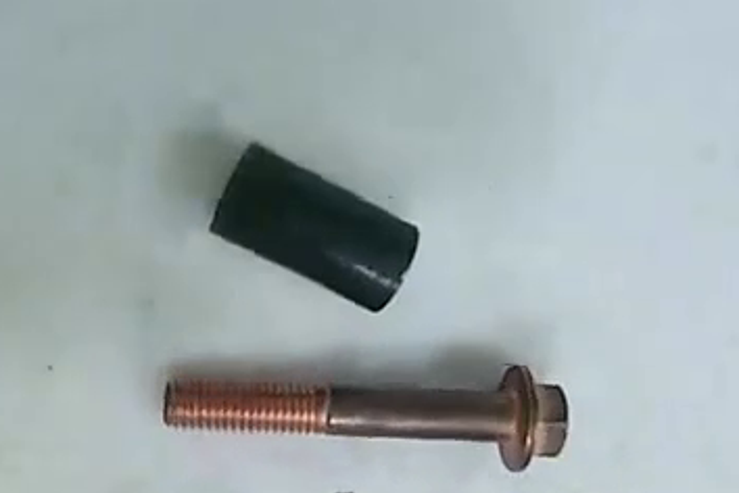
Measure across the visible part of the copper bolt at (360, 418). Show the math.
Real size: about 7.4 cm
Edge pixels: (163, 418), (566, 418)
Size in pixels = 566 - 163 = 403 px
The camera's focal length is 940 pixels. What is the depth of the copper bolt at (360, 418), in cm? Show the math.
Distance from the camera = focal length * real size / size in pixels = 940 * 7.4 / 403 = 17.3 cm
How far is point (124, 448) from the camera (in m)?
0.17
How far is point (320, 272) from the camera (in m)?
0.16
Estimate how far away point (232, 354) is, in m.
0.18
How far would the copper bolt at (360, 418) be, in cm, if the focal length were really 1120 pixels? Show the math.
Distance from the camera = focal length * real size / size in pixels = 1120 * 7.4 / 403 = 20.6 cm
